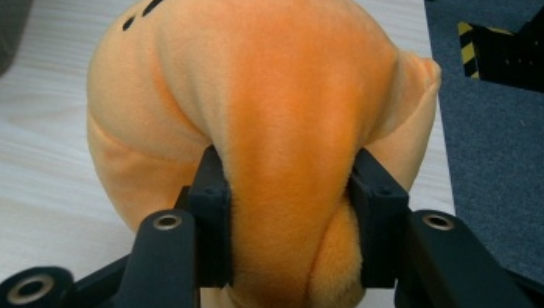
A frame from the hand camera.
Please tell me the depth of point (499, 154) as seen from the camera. 106.9 centimetres
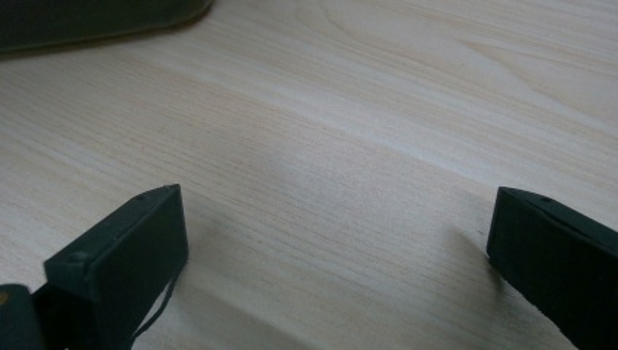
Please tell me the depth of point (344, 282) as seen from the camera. 9.4 centimetres
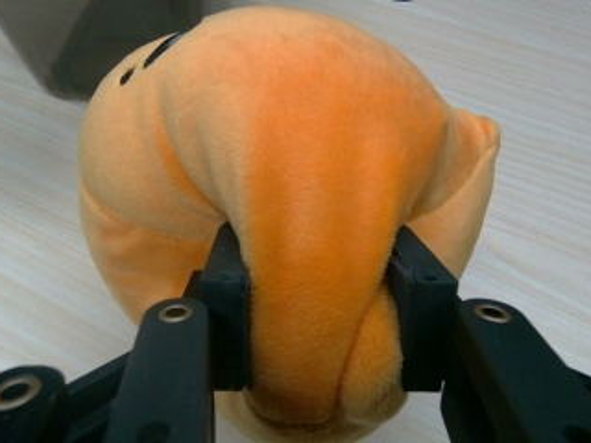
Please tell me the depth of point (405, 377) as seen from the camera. 7.5 centimetres
